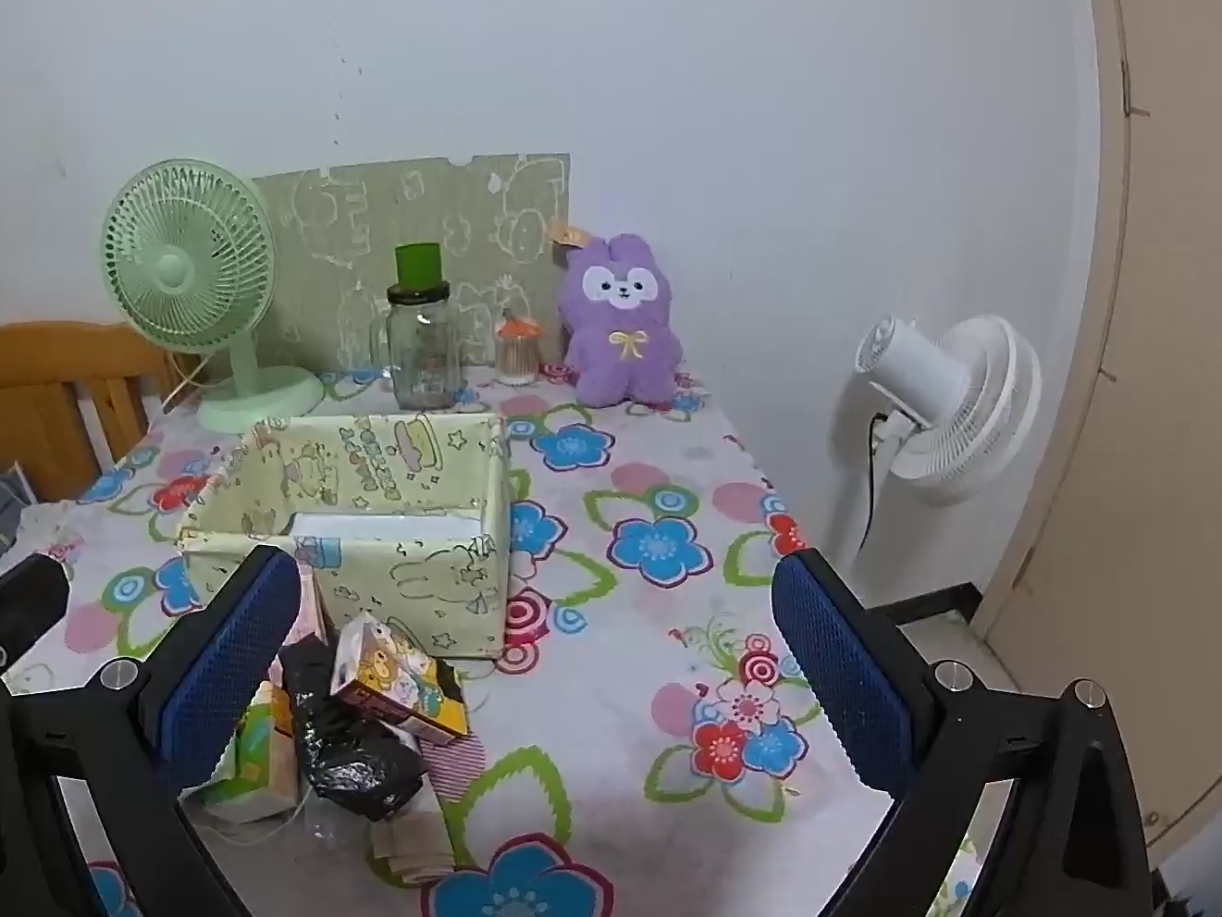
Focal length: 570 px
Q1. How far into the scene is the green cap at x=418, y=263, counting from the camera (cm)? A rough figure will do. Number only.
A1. 61

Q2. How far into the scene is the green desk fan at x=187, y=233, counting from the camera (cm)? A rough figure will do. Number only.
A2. 48

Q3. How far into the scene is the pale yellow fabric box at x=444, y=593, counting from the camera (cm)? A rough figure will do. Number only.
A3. 30

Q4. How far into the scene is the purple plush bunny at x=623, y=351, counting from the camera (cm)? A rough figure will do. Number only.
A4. 64

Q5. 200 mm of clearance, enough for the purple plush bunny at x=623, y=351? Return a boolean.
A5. true

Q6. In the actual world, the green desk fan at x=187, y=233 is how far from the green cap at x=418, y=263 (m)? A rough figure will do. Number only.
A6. 0.26

